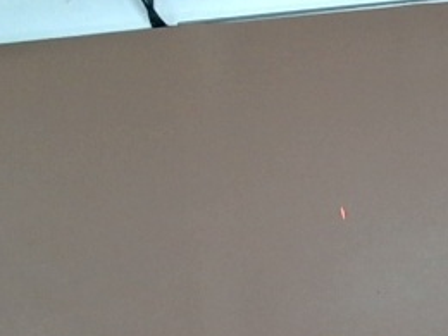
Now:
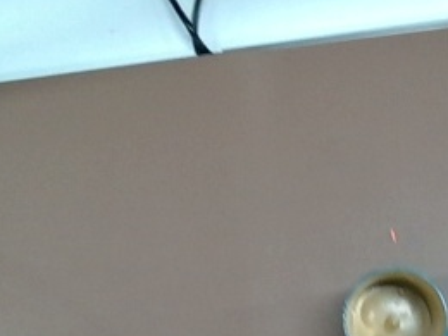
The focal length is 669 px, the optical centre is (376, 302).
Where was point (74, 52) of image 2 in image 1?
[29, 21]
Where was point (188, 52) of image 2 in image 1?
[144, 24]
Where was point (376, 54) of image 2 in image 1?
[332, 31]
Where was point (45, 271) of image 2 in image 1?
out of view
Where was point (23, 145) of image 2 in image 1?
out of view
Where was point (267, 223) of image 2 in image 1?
[218, 197]
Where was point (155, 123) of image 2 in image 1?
[109, 94]
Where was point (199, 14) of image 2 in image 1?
out of view
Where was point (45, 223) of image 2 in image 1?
out of view
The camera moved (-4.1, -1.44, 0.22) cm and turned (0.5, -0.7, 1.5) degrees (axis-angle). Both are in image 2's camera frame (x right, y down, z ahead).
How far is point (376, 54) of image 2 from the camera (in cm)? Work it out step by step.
Match in image 1: (332, 31)
Lens distortion: small
Without the rotation = (332, 31) rotated by (-0.5, 0.7, -1.5) degrees = (333, 39)
Parallax in x = 333 - 376 = -43 px
Pixels from centre = 333 - 376 = -43 px
Depth = (focal length × move right - pixels from centre × move ahead) / parallax = (669 × (-4.1) - (-43) × 0.22) / (-43) = (-2742.9 - (-9.46)) / (-43) = -2733.44 / (-43) = 63.6 cm
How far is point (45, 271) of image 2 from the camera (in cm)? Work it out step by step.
Match in image 1: out of view, so can't triangulate
Estimated depth ≈ 61.7 cm
